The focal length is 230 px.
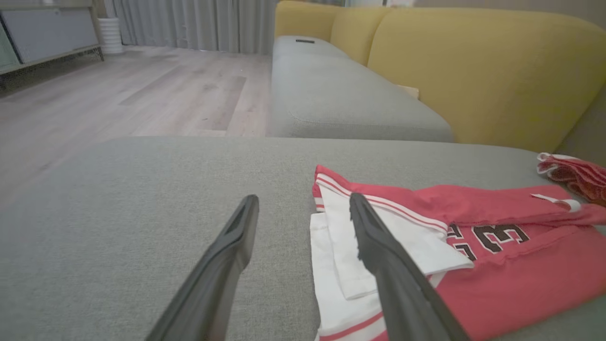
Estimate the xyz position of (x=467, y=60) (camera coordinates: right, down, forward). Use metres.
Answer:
(0.542, -0.395, 0.740)

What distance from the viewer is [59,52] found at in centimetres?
173.1

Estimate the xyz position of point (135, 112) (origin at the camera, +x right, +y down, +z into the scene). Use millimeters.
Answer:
(-1002, -405, 1356)

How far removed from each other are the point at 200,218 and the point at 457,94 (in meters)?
0.89

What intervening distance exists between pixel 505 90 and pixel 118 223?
2.956ft

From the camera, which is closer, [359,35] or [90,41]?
[359,35]

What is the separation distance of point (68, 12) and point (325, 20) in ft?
7.61

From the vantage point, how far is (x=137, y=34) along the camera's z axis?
3.08 metres

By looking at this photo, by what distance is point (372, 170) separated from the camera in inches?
14.36

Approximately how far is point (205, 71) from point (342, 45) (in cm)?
134.7

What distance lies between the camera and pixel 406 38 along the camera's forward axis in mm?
1109

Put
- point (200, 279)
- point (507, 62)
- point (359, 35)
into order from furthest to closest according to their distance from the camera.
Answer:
point (359, 35)
point (507, 62)
point (200, 279)

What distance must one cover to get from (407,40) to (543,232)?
1119 mm

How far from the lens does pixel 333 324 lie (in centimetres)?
16.9

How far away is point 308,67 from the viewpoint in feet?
3.45

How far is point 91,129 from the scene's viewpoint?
1.16 meters

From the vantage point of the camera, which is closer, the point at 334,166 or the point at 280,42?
the point at 334,166

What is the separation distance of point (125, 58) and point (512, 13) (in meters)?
3.21

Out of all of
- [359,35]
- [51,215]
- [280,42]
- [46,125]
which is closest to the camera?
[51,215]

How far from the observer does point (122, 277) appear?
0.20m

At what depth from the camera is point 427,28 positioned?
3.143 feet

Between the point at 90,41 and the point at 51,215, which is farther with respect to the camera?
the point at 90,41

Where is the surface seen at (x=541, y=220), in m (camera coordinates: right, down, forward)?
(0.315, 0.053, 0.290)
